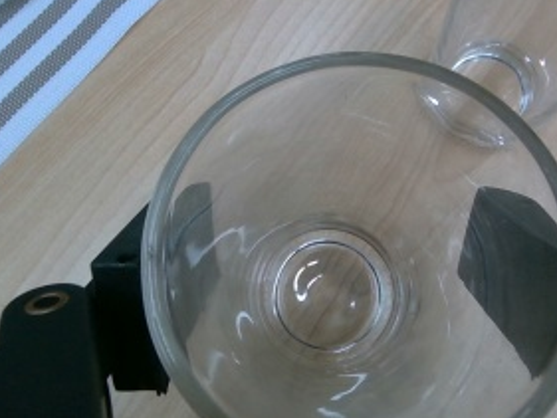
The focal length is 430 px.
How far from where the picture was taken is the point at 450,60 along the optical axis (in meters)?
0.196

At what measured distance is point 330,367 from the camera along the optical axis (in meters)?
0.163

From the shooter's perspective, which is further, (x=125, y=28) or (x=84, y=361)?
(x=125, y=28)

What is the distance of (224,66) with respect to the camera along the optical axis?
8.46 inches

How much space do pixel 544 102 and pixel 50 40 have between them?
0.801 ft

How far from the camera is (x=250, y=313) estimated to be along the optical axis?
16.9 cm

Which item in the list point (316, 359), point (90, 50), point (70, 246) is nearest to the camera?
point (316, 359)

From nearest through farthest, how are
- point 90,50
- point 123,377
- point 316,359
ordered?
point 123,377
point 316,359
point 90,50

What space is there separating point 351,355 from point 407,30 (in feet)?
0.514

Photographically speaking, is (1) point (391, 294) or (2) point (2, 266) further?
(2) point (2, 266)

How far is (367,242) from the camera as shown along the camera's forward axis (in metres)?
0.170

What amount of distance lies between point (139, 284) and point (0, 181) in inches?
6.89

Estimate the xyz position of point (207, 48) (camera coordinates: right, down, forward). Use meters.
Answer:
(-0.036, -0.081, 0.218)

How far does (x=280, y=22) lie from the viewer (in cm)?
21.8

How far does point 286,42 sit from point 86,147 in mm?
111

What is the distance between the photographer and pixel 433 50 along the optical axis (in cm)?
20.6

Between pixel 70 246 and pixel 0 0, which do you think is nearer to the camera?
pixel 70 246

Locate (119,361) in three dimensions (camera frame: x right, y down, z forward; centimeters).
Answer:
(-2.8, 2.8, 8.0)

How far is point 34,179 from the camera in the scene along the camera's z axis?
0.689 ft

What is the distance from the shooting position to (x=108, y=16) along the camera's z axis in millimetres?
228

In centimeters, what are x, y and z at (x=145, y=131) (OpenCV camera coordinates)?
(-6.4, -3.7, 21.0)

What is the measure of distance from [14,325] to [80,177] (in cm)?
15.5

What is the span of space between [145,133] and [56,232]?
61mm
